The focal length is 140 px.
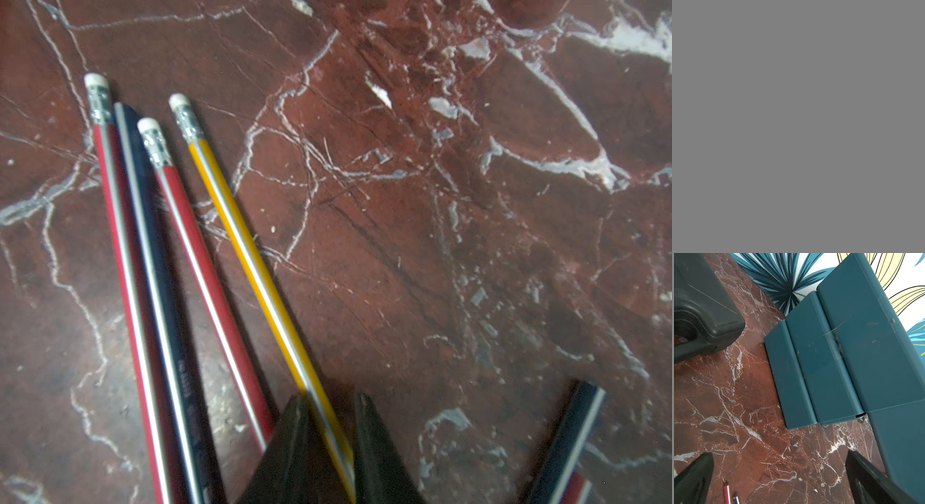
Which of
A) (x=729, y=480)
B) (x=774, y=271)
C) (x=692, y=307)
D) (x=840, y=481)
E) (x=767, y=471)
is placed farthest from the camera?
(x=774, y=271)

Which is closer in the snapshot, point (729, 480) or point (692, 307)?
point (692, 307)

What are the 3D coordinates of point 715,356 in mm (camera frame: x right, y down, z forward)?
(-143, -34, 221)

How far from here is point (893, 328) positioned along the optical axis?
7.24 inches

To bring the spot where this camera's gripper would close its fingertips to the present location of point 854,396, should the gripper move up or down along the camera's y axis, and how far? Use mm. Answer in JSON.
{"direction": "up", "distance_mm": 26}

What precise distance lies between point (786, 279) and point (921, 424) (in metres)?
0.443

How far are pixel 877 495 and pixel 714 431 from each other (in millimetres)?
191

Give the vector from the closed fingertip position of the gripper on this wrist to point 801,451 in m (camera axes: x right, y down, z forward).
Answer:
(0.016, 0.095, 0.209)

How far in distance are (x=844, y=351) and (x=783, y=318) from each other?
11.64 inches

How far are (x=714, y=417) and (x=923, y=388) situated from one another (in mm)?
258

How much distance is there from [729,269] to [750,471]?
1.371 ft

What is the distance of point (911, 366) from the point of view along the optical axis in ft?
0.576

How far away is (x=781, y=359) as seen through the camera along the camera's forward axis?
290mm

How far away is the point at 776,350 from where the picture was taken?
0.977 ft

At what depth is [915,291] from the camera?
441 mm

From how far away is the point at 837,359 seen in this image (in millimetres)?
223

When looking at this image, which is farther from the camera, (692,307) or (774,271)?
(774,271)

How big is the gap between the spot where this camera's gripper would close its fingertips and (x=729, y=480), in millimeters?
140

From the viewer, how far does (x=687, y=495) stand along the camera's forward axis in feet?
0.206

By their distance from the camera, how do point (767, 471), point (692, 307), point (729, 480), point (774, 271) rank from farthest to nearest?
point (774, 271) > point (767, 471) > point (729, 480) > point (692, 307)

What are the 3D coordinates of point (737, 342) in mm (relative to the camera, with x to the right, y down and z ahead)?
(-125, -68, 269)

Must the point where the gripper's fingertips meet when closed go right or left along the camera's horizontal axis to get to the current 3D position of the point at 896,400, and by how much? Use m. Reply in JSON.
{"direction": "right", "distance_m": 0.126}

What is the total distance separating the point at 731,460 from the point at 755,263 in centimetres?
46.9

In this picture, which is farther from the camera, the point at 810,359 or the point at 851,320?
the point at 810,359

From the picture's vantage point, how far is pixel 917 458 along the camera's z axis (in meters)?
0.178

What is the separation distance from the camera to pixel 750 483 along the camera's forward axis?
0.199 metres

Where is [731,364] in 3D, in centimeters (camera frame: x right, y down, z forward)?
(-12.4, -2.4, 24.0)
